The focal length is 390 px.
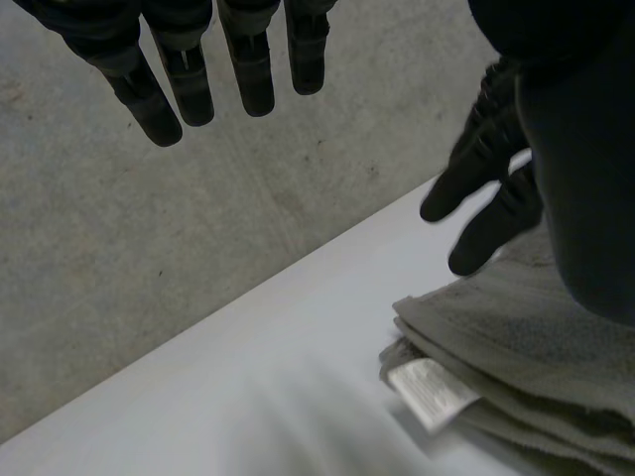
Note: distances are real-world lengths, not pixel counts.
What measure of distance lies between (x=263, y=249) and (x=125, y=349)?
265mm

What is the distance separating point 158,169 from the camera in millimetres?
598

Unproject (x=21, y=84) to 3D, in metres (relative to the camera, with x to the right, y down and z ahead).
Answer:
(-0.401, -0.211, 0.521)

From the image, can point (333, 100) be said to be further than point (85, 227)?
Yes

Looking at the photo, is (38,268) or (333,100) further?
(333,100)

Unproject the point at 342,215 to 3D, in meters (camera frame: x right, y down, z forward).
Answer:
(0.046, -0.048, 0.733)

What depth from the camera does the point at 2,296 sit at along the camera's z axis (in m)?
0.527

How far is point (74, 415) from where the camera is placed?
0.514 metres

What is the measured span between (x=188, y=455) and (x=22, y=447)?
33.6 centimetres

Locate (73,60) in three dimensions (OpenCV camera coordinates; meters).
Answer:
(-0.345, -0.254, 0.544)

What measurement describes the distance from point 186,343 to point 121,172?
0.272m

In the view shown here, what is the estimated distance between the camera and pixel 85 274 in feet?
1.859

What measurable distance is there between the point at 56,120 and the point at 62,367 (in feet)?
1.161

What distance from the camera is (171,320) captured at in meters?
0.620

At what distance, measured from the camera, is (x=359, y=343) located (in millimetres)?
357

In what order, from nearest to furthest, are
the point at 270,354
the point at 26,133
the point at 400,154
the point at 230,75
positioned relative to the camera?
the point at 270,354
the point at 26,133
the point at 230,75
the point at 400,154

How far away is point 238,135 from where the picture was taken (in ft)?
2.116

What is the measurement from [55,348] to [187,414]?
0.304 meters

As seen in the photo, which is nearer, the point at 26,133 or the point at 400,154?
the point at 26,133

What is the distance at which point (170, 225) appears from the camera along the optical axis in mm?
610

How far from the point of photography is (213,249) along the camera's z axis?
2.100 ft

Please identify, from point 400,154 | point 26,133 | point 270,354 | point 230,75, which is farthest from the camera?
point 400,154

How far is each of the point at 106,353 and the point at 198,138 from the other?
14.18 inches
